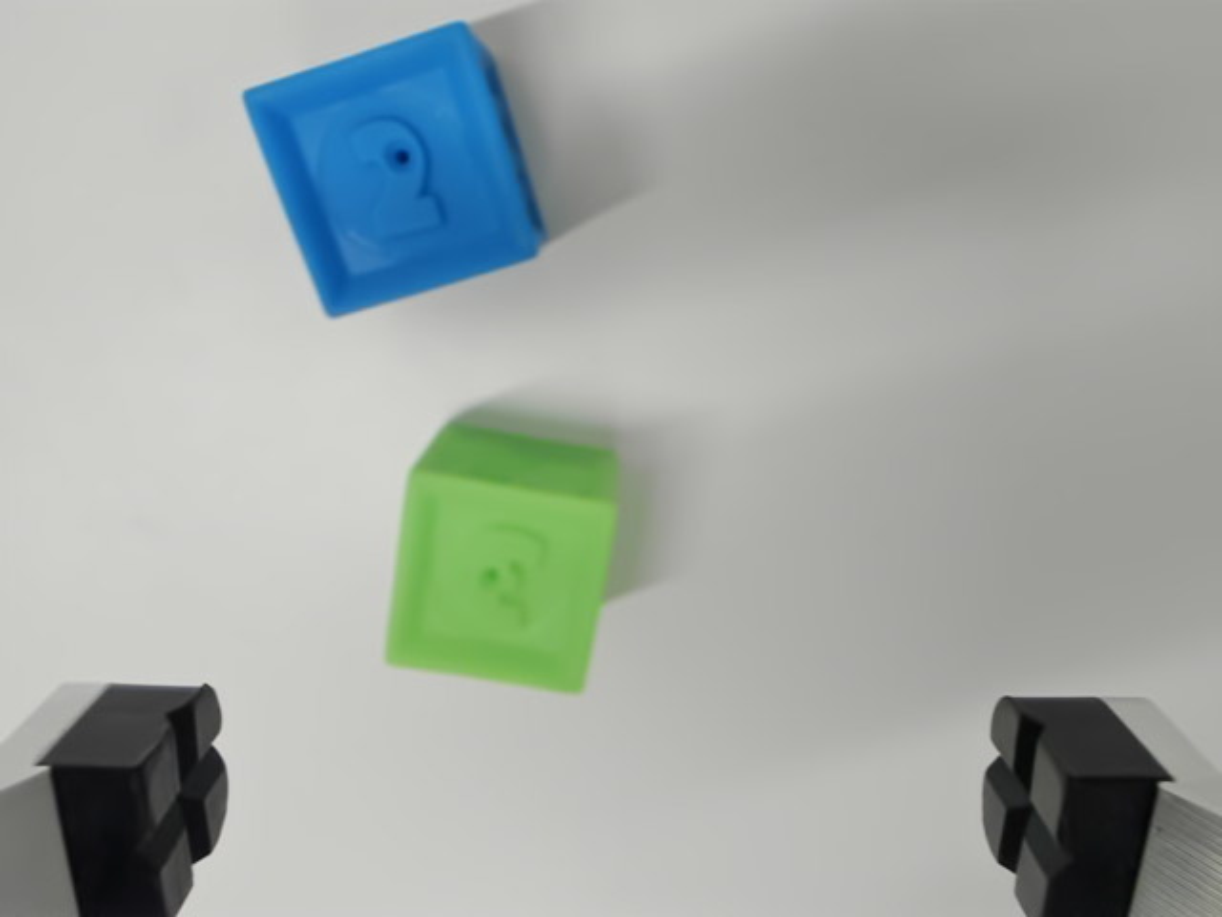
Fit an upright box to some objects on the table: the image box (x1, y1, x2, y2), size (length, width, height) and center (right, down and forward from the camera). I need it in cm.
- green cube block: [388, 424, 617, 692], [5.6, 5.3, 5.3], [-2.8, 2.5, 27.7] cm

